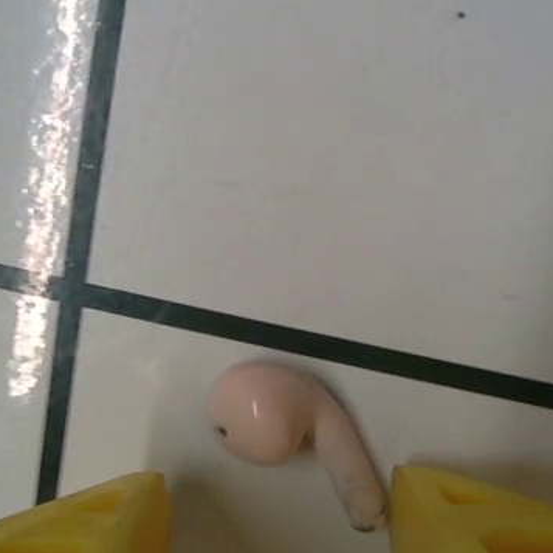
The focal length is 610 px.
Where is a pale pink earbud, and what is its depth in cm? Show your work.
Position in the image: (268, 408)
Edge pixels: (217, 382), (378, 480)
Apparent size = √((378 − 217)² + (480 − 382)²) = 188 px
Actual size ≈ 2.9 cm
Depth = focal length × actual size / apparent size = 610 × 2.9 / 188 = 9.4 cm
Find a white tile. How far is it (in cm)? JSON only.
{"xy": [508, 188], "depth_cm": 8.6}
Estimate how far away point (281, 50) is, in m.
0.086
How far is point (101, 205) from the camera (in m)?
0.094
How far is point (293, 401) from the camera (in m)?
0.091
